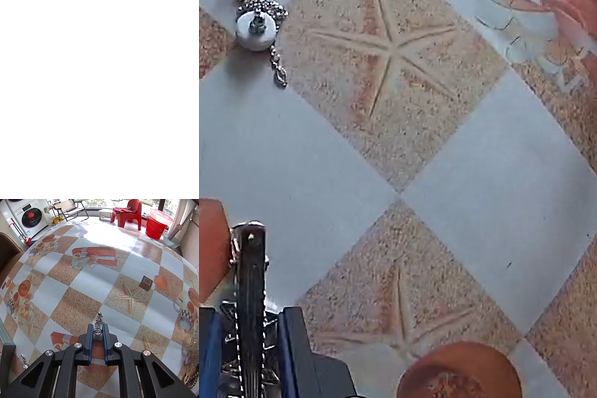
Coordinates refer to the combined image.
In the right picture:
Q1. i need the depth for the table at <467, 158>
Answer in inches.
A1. 5.8 inches

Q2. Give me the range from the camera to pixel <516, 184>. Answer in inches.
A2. 6.0 inches

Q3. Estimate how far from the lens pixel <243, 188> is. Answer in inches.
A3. 4.9 inches

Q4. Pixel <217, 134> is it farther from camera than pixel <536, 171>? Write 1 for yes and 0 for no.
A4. 0

